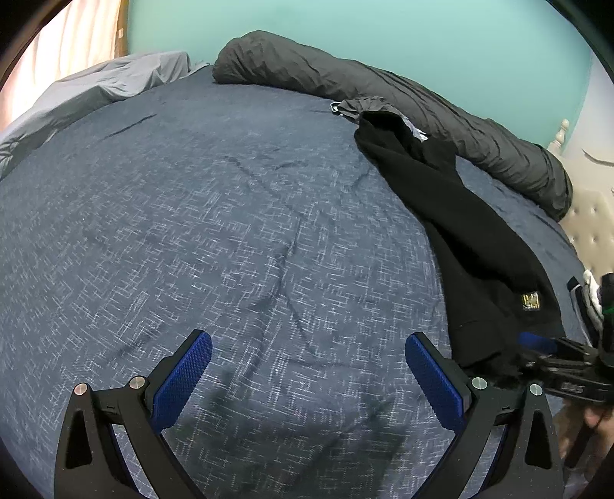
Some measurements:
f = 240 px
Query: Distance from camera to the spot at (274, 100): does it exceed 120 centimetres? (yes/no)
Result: no
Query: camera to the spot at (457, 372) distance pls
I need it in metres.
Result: 0.071
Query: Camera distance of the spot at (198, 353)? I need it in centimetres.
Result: 9.7
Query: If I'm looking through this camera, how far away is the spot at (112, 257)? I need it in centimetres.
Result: 18.4
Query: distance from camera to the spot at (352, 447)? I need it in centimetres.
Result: 14.2
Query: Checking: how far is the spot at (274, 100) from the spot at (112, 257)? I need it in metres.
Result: 0.661
